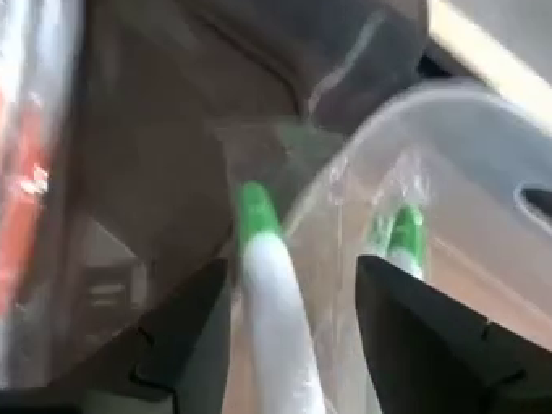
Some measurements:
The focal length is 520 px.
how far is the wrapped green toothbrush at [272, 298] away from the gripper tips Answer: 0.9 cm, roughly.
